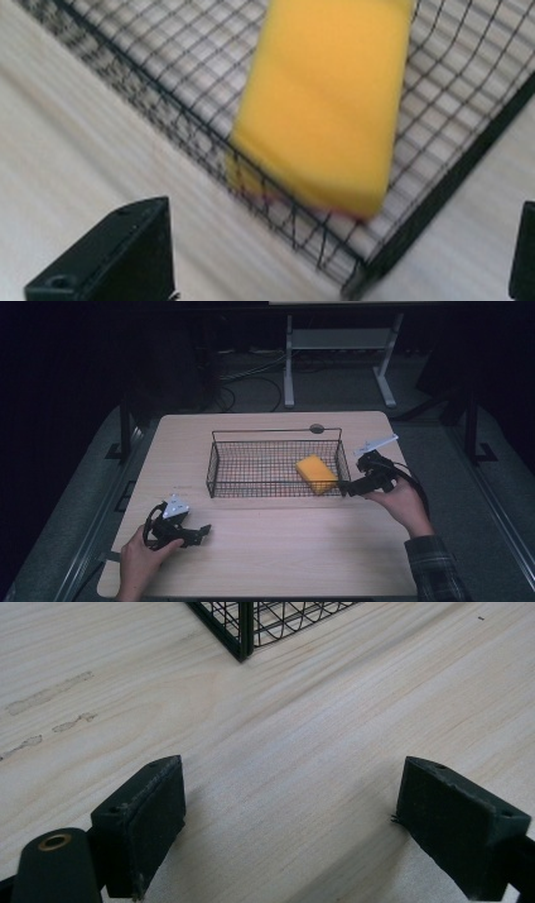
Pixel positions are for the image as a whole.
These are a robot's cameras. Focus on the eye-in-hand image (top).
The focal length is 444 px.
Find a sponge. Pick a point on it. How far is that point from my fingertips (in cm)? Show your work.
Where the fingertips would meet: at (332, 215), depth ~ 11.2 cm
Sponge: at (322, 90), depth ~ 19.4 cm
Ahead = object depth - fingertip depth = 19.4 - 11.2 = 8.2 cm
Right of the fingertips ~ 0.2 cm
Down from the fingertips ~ -5.0 cm
Distance = sqrt(ahead**2 + right**2 + down**2) = sqrt(8.2**2 + 0.2**2 + (-5.0)**2) = 9.6 cm
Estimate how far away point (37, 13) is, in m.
0.25
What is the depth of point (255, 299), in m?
0.19
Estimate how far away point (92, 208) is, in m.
0.21
